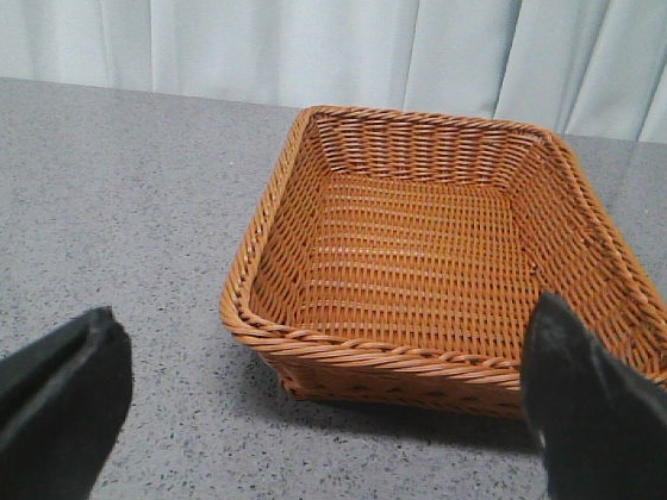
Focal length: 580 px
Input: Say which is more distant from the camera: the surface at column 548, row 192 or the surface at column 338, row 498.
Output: surface at column 548, row 192
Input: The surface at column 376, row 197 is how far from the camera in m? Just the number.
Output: 0.528
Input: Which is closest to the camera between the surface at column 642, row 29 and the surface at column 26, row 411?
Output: surface at column 26, row 411
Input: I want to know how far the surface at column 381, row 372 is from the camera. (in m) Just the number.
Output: 0.282
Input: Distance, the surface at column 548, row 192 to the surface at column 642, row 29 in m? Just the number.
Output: 0.330
